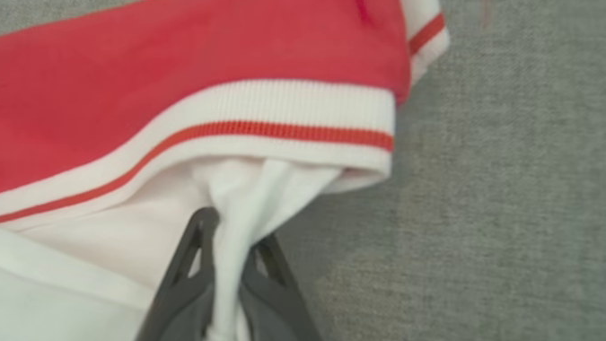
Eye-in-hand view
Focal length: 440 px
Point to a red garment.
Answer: (x=84, y=85)
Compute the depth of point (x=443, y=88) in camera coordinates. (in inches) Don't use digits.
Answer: Five inches.
